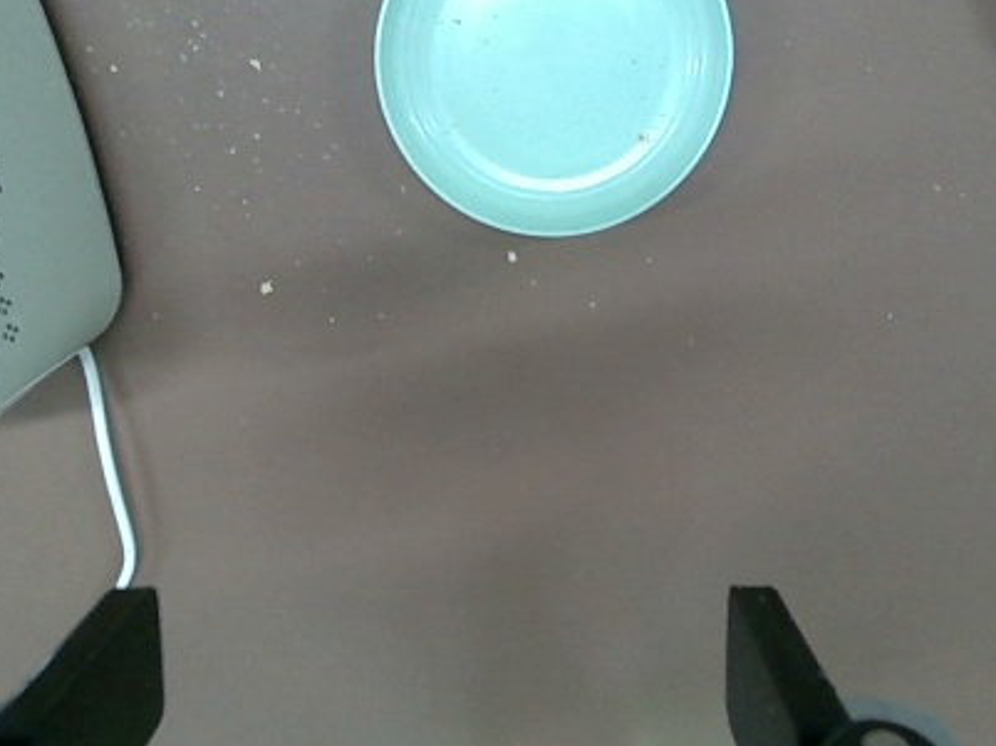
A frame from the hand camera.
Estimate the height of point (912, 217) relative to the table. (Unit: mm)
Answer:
0 millimeters
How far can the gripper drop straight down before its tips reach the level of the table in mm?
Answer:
420 millimeters
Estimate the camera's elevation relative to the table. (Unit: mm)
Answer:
564 millimeters
